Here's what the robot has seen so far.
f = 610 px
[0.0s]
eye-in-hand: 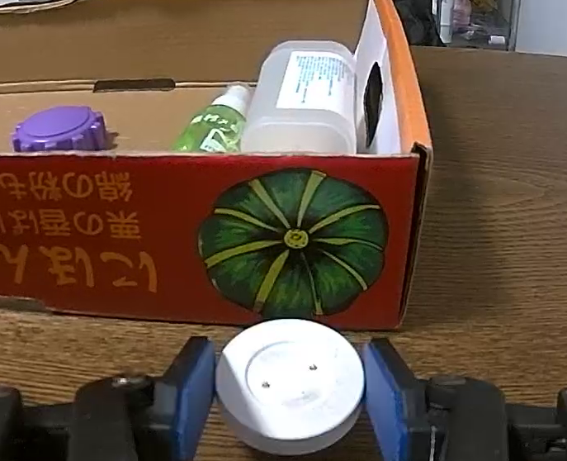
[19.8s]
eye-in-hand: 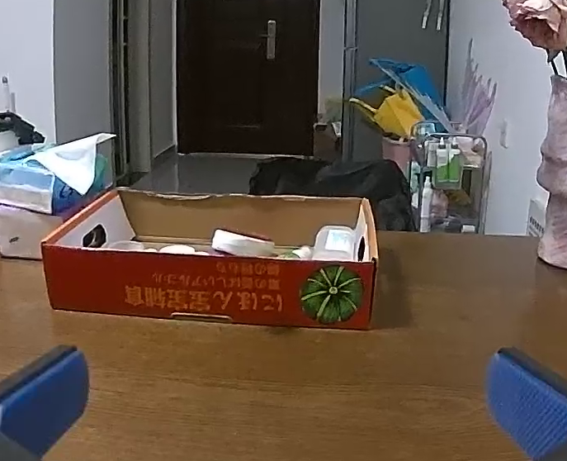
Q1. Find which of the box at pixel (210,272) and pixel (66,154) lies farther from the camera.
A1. pixel (66,154)

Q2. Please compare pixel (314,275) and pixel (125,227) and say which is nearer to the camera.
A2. pixel (314,275)

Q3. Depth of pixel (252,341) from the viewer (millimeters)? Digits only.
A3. 561

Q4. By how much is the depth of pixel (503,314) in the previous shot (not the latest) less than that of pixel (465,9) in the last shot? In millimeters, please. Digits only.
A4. 2450

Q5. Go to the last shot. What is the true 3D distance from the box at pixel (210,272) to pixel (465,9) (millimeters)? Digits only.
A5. 2531

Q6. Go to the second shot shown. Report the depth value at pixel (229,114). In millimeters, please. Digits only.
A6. 5068

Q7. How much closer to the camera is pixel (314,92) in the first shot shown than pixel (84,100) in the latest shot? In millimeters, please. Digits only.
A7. 3099

